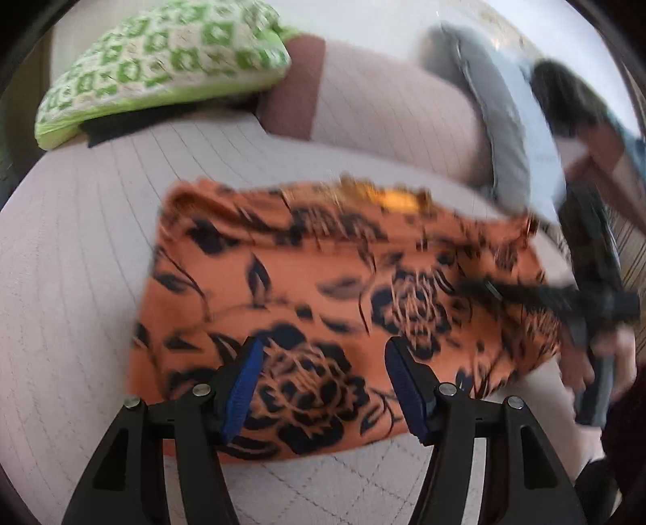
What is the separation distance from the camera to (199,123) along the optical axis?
1.065 feet

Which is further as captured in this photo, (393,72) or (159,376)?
(393,72)

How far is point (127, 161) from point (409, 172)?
480 mm

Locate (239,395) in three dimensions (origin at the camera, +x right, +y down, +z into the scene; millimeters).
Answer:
(-29, 41, 76)

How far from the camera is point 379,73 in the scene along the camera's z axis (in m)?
0.351

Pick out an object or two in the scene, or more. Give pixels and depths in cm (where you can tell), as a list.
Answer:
- grey-blue pillow (505, 133): 35.6 cm
- pink sofa backrest (384, 101): 37.4 cm
- green-and-white patterned cushion (162, 69)
- pale quilted sofa seat (81, 283)

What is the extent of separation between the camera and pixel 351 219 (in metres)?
0.190

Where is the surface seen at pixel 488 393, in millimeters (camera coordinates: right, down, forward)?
(144, 100, 161)

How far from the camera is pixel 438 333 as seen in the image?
0.564ft

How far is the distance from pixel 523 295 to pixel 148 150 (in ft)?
1.527

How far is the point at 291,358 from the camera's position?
0.132 metres

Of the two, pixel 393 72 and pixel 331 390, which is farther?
pixel 393 72

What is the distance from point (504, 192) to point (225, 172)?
54.2 centimetres

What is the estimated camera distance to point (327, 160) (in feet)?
1.180

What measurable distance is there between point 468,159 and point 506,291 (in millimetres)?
460

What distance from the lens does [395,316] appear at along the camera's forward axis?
170 millimetres

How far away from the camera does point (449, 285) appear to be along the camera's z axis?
20.1 cm

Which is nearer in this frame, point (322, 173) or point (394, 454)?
point (394, 454)
